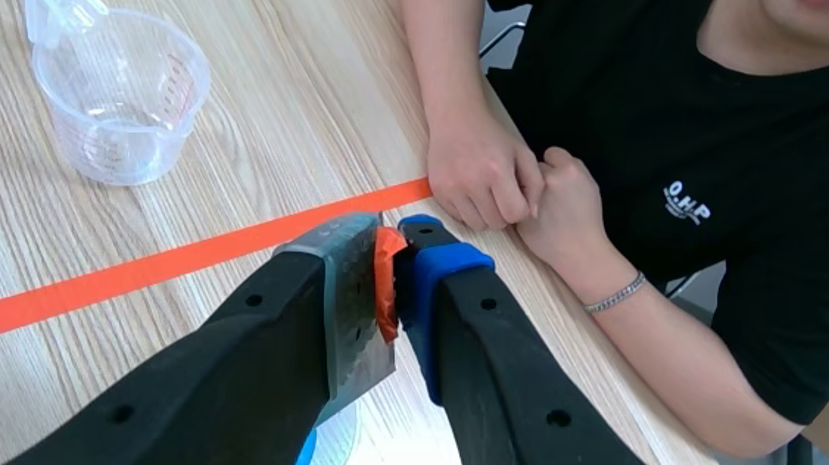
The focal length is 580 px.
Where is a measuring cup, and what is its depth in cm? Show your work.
Pixel: (122, 78)
Edge pixels: (63, 152), (131, 11)
Apparent size = √((131 − 63)² + (152 − 11)²) = 157 px
True size ≈ 9.8 cm
Depth = focal length × true size ÷ apparent size = 580 × 9.8 ÷ 157 = 36.2 cm
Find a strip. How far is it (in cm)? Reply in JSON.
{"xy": [9, 314], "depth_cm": 33.0}
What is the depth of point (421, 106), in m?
0.580
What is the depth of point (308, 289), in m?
0.097
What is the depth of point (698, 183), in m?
0.563
